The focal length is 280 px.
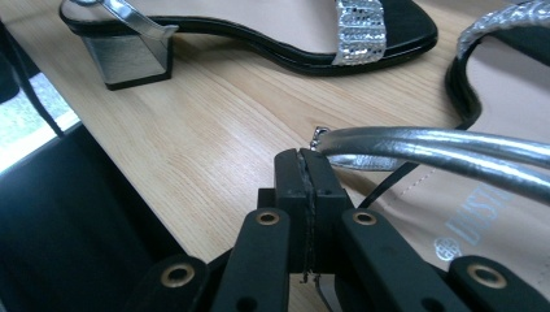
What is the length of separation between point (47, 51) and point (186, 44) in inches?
4.91

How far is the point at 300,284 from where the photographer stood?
0.11 metres

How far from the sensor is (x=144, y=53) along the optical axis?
187mm

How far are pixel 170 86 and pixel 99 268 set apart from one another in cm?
13.2

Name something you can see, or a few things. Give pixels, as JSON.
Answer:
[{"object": "silver ankle strap", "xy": [442, 146]}]

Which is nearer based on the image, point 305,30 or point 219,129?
point 219,129

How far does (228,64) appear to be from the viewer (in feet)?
0.69

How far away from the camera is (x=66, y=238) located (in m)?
0.20

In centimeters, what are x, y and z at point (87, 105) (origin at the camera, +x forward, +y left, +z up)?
(19.8, 13.2, 3.5)

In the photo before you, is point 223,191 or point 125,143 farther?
point 125,143

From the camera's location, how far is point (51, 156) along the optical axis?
24.5cm

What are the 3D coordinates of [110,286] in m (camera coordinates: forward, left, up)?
(0.178, 0.104, -0.084)

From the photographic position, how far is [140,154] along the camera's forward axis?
6.66 inches

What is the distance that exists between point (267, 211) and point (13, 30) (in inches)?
13.22

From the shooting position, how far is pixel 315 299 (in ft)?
0.34

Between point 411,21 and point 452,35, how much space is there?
0.129 feet

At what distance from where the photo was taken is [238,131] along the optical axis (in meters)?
0.17

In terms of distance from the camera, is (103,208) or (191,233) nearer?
(191,233)
